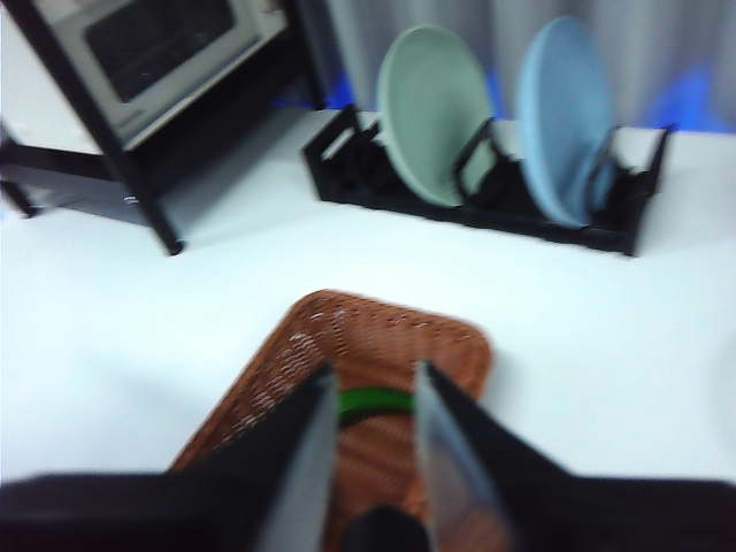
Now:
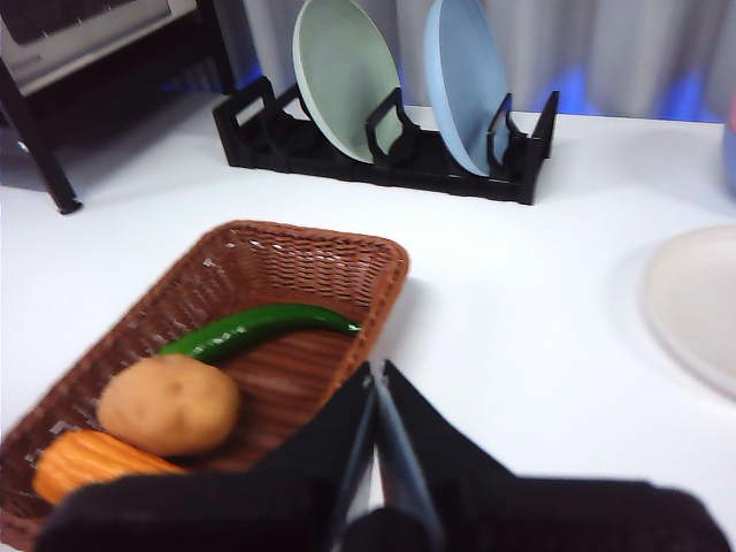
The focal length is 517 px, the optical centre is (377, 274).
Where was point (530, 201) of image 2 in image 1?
[634, 253]
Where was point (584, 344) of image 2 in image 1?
[688, 448]
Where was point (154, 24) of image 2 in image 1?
[245, 54]
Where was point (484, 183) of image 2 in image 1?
[581, 232]
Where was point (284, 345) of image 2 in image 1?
[368, 426]
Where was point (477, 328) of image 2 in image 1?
[568, 417]
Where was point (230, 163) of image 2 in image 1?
[320, 197]
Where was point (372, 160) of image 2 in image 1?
[458, 202]
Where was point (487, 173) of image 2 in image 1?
[583, 221]
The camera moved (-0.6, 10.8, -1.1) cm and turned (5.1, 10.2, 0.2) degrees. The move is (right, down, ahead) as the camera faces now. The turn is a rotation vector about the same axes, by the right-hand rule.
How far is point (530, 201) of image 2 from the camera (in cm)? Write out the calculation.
In image 1: (634, 253)
Lens distortion: small
With the camera's turn undone = (634, 253) rotated by (-5.1, -10.2, -0.2) degrees = (528, 298)
Shift in y = 298 - 201 = 97 px
Pixels from centre = 298 - 274 = 24 px
Depth = (focal length * move down - pixels from centre * move ahead) / shift = (517 * 10.8 - 24 * (-1.1)) / 97 = (5583.6 - (-26.4)) / 97 = 5610 / 97 = 57.8 cm
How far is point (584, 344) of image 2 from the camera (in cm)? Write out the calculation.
In image 1: (688, 448)
Lens distortion: small
With the camera's turn undone = (688, 448) rotated by (-5.1, -10.2, -0.2) degrees = (582, 483)
Shift in y = 483 - 344 = 139 px
Pixels from centre = 483 - 274 = 209 px
Depth = (focal length * move down - pixels from centre * move ahead) / shift = (517 * 10.8 - 209 * (-1.1)) / 139 = (5583.6 - (-229.9)) / 139 = 5813.5 / 139 = 41.8 cm
